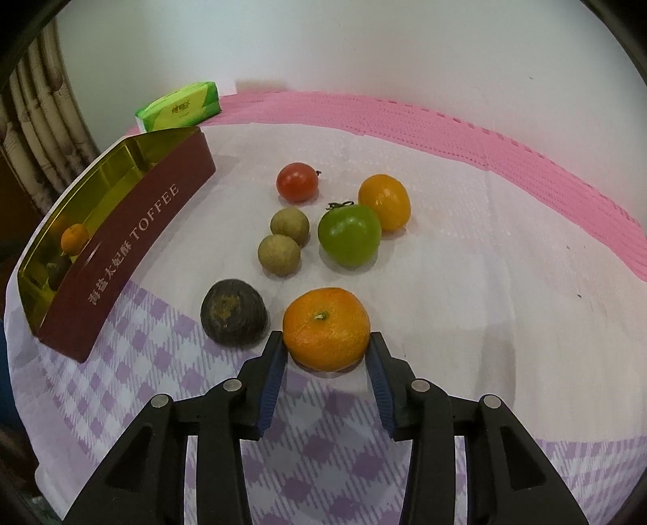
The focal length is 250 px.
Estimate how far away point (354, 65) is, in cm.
28.9
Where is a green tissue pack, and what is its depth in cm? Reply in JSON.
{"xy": [194, 103], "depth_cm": 28.5}
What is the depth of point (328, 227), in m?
0.137
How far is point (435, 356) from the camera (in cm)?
12.1
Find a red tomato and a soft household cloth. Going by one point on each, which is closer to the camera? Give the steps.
Red tomato: at (297, 181), depth ~ 17.0 cm
Soft household cloth: at (510, 288), depth ~ 13.9 cm
Depths: 13.9 < 17.0
Closer: soft household cloth
